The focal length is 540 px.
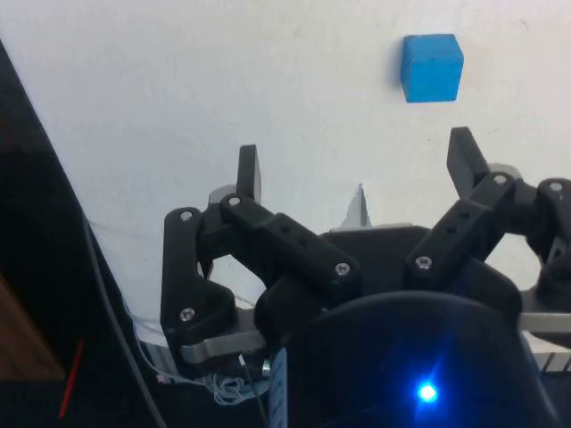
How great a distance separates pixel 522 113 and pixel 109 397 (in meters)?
1.05

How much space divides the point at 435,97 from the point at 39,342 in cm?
106.5

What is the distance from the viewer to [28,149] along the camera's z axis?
5.057 feet

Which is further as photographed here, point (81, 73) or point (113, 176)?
point (113, 176)

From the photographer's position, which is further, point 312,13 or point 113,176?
point 113,176

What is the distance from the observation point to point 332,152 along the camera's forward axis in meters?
0.66

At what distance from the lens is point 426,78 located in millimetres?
535

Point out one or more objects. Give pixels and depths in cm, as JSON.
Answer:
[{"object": "blue cube", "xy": [432, 68], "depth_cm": 52.7}]

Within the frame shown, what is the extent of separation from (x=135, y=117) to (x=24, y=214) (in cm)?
100.5

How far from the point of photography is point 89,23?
54.9 centimetres

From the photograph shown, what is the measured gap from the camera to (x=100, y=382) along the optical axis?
1258mm

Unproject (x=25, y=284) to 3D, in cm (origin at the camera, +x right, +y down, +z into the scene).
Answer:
(-66.0, 15.5, 138.0)

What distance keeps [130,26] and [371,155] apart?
0.31 m

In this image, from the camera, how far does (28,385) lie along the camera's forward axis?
1.28 metres

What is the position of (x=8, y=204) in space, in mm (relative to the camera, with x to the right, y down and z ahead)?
(-760, -52, 1492)

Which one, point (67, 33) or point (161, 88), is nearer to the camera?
point (67, 33)

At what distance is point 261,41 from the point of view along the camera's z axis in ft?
1.84

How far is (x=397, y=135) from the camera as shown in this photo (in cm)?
64.6
